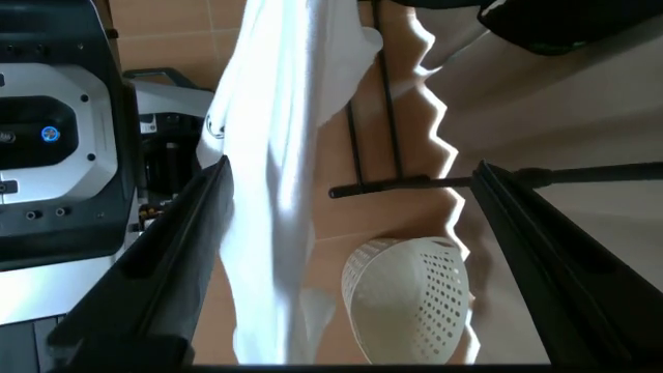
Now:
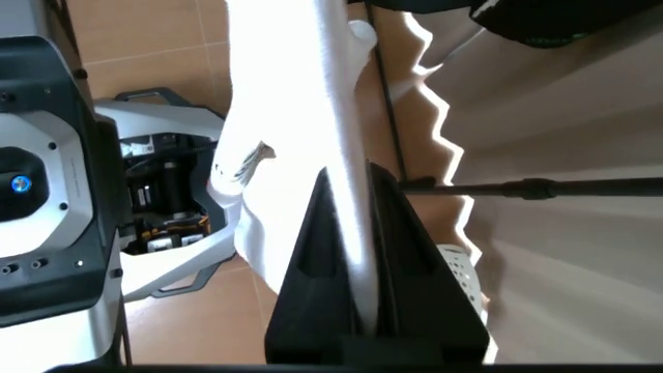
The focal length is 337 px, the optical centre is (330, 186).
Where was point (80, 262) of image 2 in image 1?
[102, 214]
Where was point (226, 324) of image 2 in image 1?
[215, 309]
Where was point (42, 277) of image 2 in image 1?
[66, 225]
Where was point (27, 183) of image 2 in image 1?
[56, 134]
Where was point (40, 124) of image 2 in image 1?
[74, 77]
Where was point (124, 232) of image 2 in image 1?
[141, 193]
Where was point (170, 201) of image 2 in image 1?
[169, 181]
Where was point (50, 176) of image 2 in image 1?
[80, 127]
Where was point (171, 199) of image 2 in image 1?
[170, 179]
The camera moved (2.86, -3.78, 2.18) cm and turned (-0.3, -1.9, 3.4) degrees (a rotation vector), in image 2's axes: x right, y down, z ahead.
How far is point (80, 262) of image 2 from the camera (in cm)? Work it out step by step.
In image 1: (102, 214)
Lens distortion: small
Corrected for the turn = (102, 214) rotated by (0.3, 1.9, -3.4) degrees = (120, 224)
Parallax in x = 120 - 80 = 40 px
Pixels from centre = 120 - 330 = -210 px
Depth = (focal length × move right - pixels from centre × move ahead) / parallax = (337 × 2.86 - (-210) × 2.18) / 40 = (963.82 - (-457.8)) / 40 = 1421.62 / 40 = 35.5 cm
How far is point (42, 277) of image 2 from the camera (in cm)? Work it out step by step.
In image 1: (66, 225)
Lens distortion: small
Corrected for the turn = (66, 225) rotated by (0.3, 1.9, -3.4) degrees = (86, 237)
Parallax in x = 86 - 42 = 44 px
Pixels from centre = 86 - 330 = -244 px
Depth = (focal length × move right - pixels from centre × move ahead) / parallax = (337 × 2.86 - (-244) × 2.18) / 44 = (963.82 - (-531.92)) / 44 = 1495.74 / 44 = 34.0 cm
